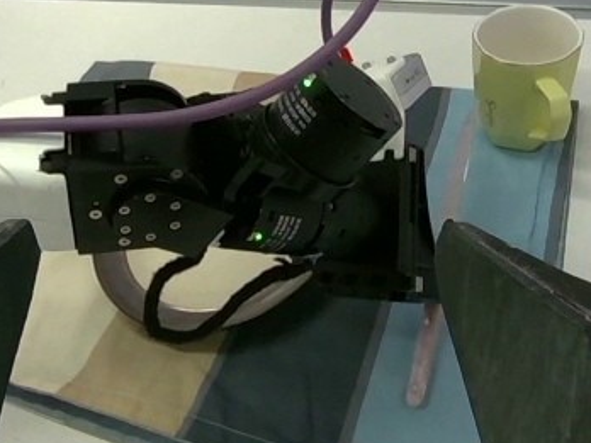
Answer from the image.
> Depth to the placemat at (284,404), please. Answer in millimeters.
477 millimeters
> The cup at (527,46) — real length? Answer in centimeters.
12.4 centimeters
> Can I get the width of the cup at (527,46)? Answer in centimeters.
7.6 centimeters
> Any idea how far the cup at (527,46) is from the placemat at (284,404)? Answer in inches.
13.9 inches
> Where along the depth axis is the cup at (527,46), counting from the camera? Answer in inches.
22.2 inches
